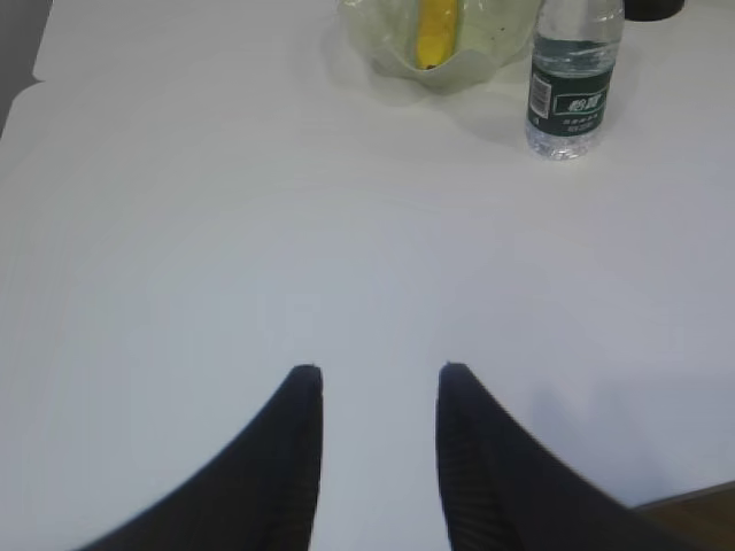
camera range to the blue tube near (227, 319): Not in this picture.
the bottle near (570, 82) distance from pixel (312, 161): 22 centimeters.
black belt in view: Nope.
